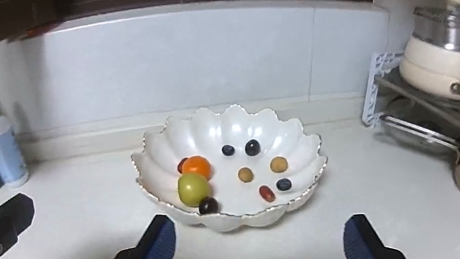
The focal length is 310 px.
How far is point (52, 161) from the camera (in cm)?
53.4
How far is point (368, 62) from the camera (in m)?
0.65
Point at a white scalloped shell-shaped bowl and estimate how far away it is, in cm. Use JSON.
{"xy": [202, 134], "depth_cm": 55.7}
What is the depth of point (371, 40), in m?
0.63
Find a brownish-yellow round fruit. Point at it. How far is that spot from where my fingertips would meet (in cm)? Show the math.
Where the fingertips would meet: at (261, 220), depth ~ 12.9 cm
Brownish-yellow round fruit: at (194, 187), depth ~ 41.3 cm
Forward = object depth - fingertip depth = 41.3 - 12.9 = 28.4 cm
Right of the fingertips ~ -8.9 cm
Down from the fingertips ~ 3.5 cm
Total distance = sqrt(forward**2 + right**2 + down**2) = sqrt(28.4**2 + (-8.9)**2 + 3.5**2) = 30.0 cm
